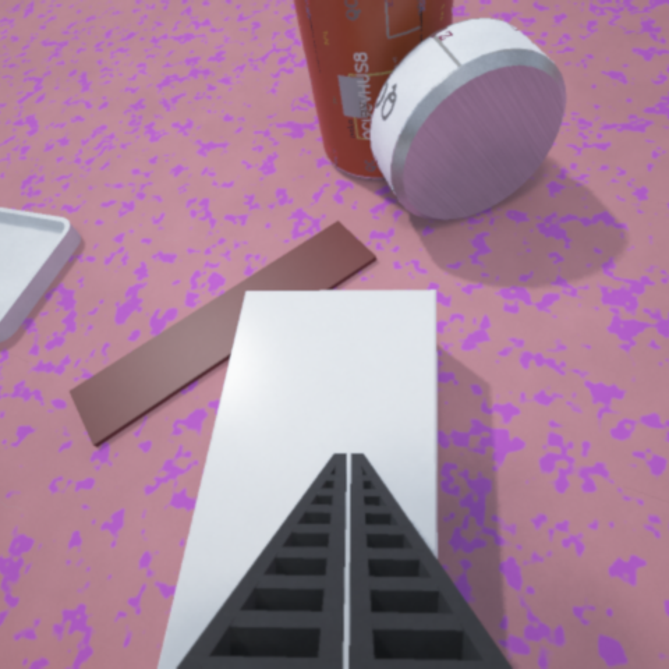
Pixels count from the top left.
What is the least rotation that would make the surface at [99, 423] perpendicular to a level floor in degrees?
90
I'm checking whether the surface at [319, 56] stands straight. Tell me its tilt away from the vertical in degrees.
0
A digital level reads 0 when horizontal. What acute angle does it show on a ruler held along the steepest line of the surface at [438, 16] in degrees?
90
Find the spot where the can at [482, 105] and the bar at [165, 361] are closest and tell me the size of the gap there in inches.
1
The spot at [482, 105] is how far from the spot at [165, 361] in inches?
7
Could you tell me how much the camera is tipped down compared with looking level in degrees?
58
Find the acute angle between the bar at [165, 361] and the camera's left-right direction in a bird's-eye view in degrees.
35
